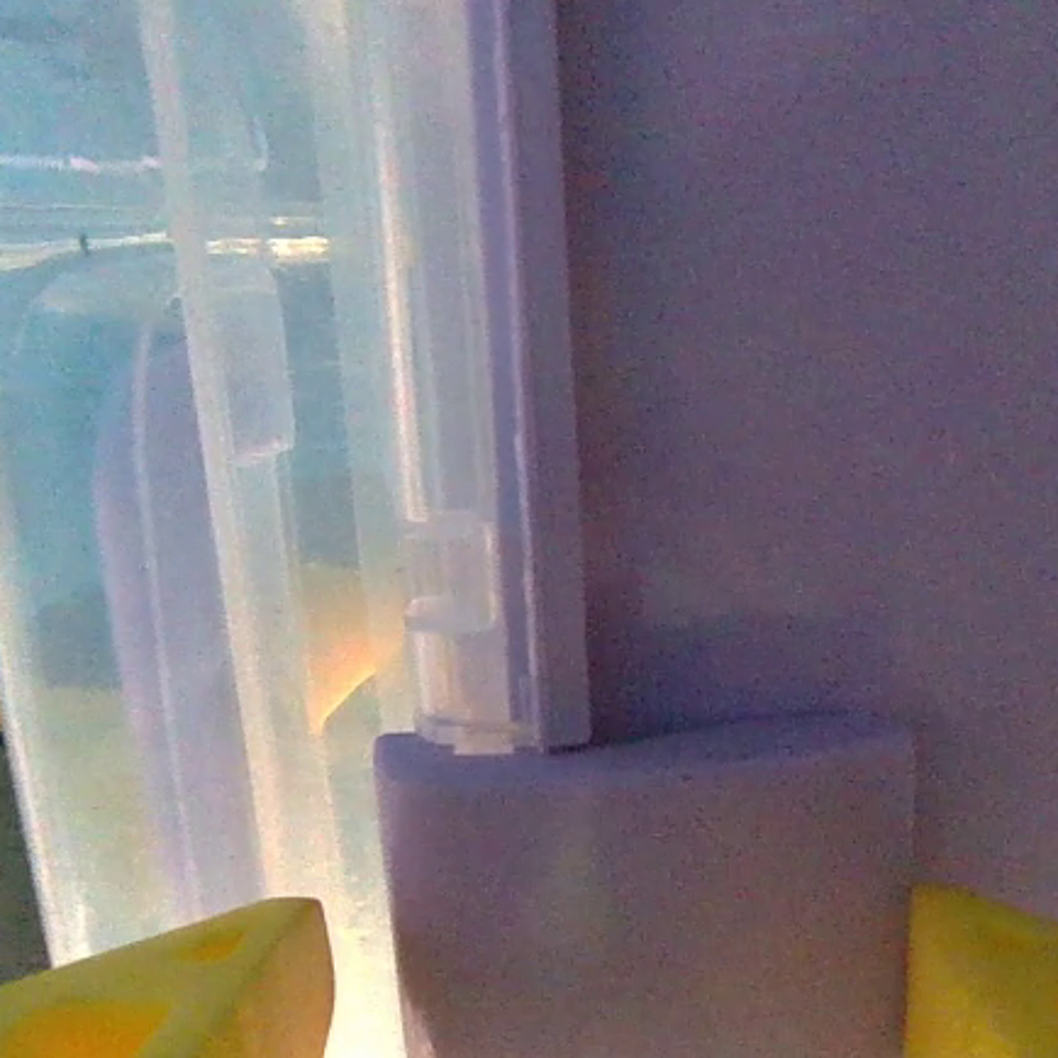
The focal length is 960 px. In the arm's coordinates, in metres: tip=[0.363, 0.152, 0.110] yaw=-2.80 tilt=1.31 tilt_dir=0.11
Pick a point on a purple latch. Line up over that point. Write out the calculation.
Purple latch: pixel (639, 922)
Spot straight below the gripper: (595, 944)
Error right in the picture: about 0.012 m
Error up in the picture: about 0.010 m
Picture right, in the arm's axes = (cos(yaw), sin(yaw)) = (cos(-2.80), sin(-2.80)) = (-0.942, -0.335)
Picture up, in the arm's axes = (-sin(yaw), cos(yaw)) = (0.335, -0.942)
Move = error right * picture right + error up * picture up = 0.012 * (-0.942, -0.335) + 0.010 * (0.335, -0.942) = (-0.008, -0.013) m
Target = tip + move = (0.363, 0.152) + (-0.008, -0.013) = (0.355, 0.139) m
Length of the move = sqrt((-0.008)^2 + (-0.013)^2) = 0.015 m
Already lined up (within 0.02 m)? 0.015 < 0.02, so yes
